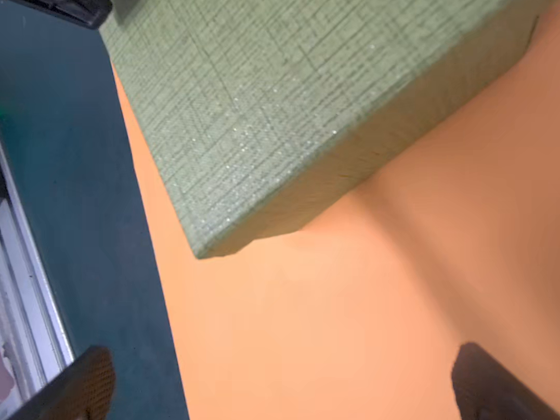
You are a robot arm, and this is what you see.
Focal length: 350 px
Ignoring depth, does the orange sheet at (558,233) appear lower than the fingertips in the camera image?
No.

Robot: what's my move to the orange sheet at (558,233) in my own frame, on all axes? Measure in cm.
Right 11.1 centimeters; up 0.8 centimeters; forward 4.9 centimeters.

